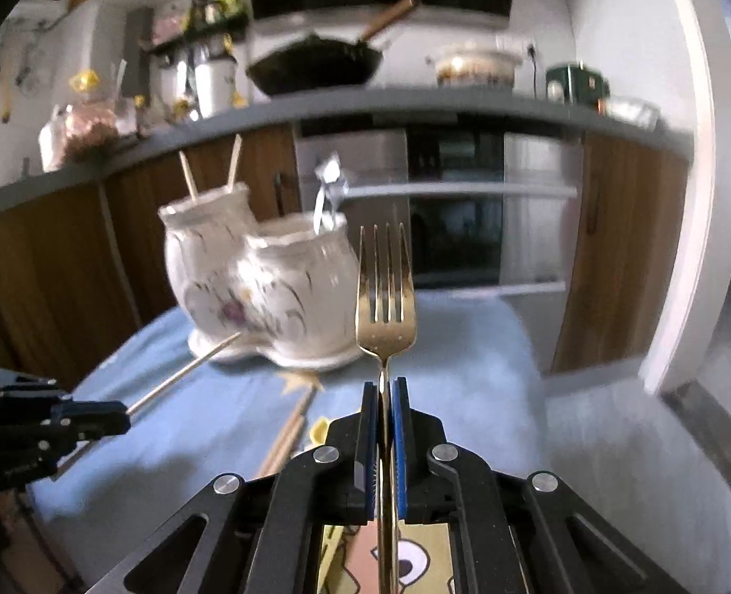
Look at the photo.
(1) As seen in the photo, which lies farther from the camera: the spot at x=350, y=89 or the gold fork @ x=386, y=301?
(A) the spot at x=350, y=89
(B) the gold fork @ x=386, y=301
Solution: A
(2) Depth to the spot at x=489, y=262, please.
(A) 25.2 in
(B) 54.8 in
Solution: A
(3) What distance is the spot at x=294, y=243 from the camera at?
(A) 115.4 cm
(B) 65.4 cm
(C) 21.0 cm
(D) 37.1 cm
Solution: C
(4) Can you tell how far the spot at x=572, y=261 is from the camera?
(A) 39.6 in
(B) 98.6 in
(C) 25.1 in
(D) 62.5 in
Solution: C
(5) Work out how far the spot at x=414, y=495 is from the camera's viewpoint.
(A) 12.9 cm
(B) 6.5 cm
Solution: B
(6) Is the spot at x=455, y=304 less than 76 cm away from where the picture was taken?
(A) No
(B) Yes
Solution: B
